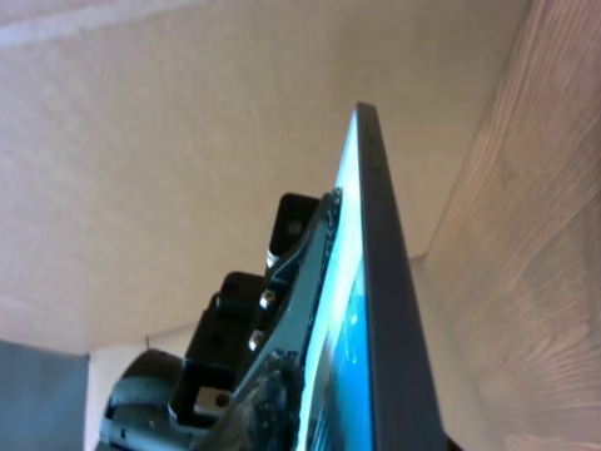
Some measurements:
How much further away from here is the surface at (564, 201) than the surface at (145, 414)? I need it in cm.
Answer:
14.1 cm.
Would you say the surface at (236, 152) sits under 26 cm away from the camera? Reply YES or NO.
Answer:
NO.
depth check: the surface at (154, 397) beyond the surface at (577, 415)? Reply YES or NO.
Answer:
NO.
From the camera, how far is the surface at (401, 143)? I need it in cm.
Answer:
47.1 cm.
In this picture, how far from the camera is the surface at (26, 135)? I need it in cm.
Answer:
34.7 cm.
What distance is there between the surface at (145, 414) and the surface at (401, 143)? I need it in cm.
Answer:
37.4 cm.
